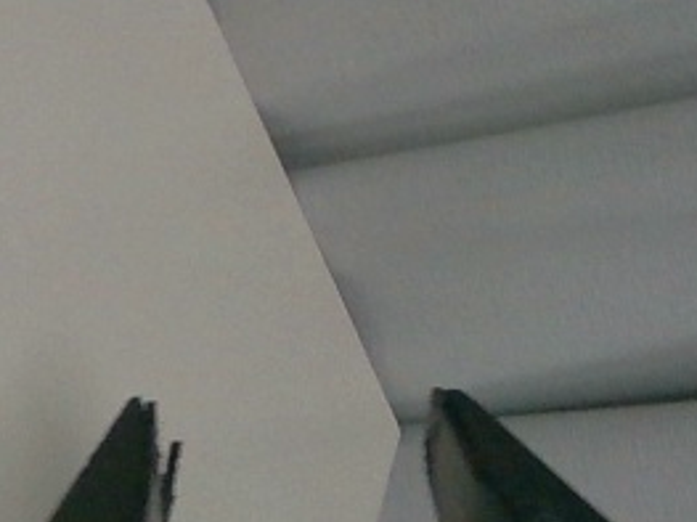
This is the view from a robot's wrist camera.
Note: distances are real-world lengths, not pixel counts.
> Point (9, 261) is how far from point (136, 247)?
49 mm
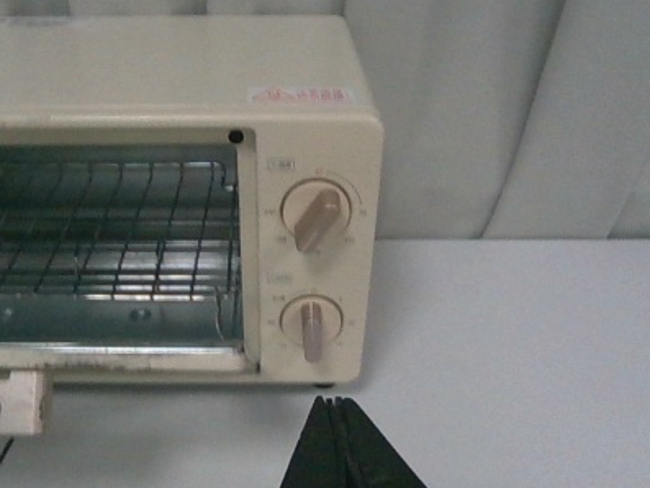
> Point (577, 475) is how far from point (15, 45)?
441 mm
